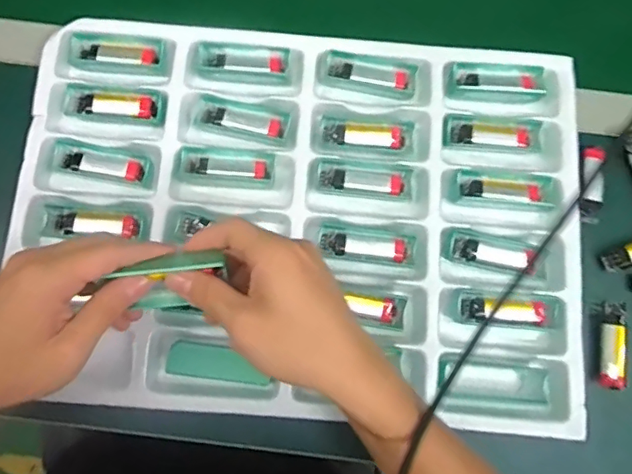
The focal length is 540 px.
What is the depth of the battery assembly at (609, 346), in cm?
43.9
